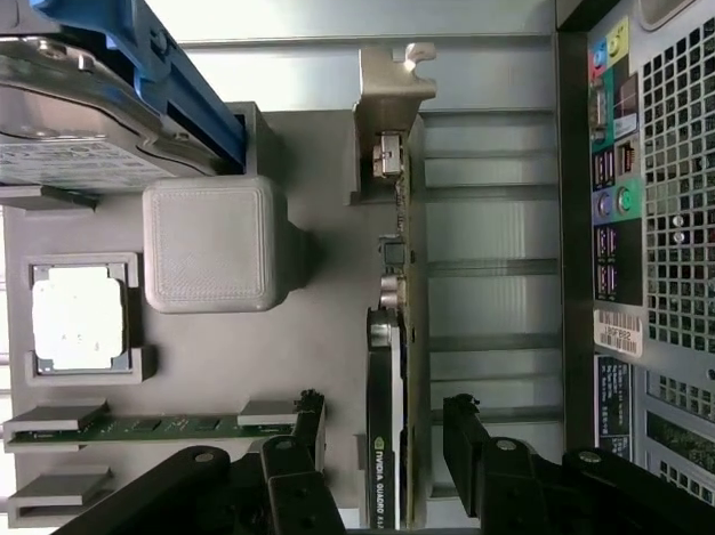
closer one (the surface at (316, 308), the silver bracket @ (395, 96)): the silver bracket @ (395, 96)
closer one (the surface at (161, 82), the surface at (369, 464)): the surface at (161, 82)
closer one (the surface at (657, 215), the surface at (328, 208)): the surface at (657, 215)
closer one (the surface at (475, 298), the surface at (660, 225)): the surface at (660, 225)
